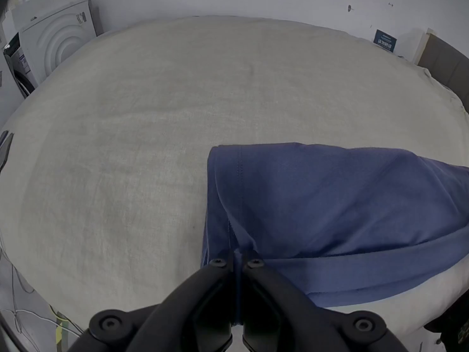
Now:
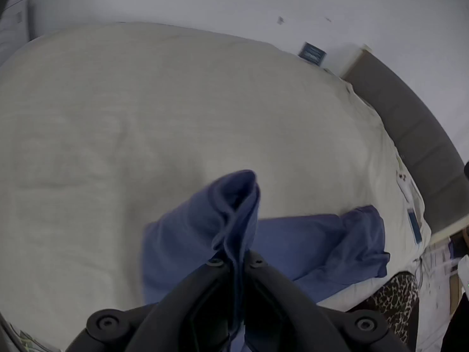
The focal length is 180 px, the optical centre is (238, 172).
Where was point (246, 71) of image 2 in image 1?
[342, 47]
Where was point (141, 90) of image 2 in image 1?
[255, 47]
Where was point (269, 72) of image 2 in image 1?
[361, 51]
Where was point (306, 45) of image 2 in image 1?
[378, 32]
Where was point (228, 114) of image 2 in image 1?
[350, 73]
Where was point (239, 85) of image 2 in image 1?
[344, 54]
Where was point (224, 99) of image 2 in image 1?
[339, 62]
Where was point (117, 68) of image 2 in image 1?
[217, 34]
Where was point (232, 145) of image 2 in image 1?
[367, 95]
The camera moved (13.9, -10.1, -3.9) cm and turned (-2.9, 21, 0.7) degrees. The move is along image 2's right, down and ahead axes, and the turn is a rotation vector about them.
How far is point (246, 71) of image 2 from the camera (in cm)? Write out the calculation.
Match in image 1: (342, 47)
Lens distortion: too large to triangulate
Estimated depth ≈ 54.3 cm
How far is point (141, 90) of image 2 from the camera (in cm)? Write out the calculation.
Match in image 1: (255, 47)
Lens distortion: too large to triangulate
Estimated depth ≈ 34.6 cm
